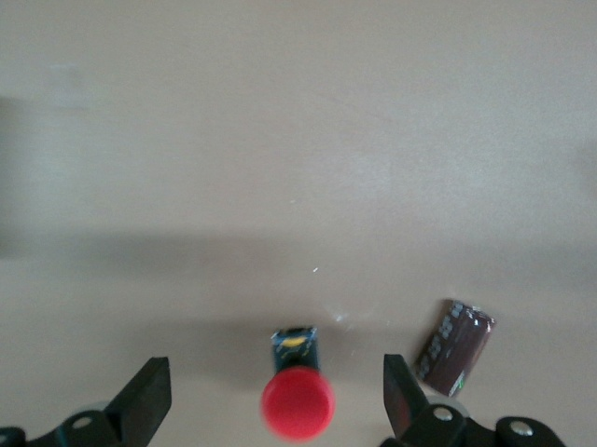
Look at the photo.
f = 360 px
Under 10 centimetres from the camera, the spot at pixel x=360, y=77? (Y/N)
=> N.
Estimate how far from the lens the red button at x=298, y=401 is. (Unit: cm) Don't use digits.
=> Nineteen centimetres.
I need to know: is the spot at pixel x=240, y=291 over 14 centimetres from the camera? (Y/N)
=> Y.
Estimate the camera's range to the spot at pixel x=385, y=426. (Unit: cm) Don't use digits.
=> Twenty-seven centimetres.
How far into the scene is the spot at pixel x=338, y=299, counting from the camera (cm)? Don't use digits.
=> Twenty-six centimetres.
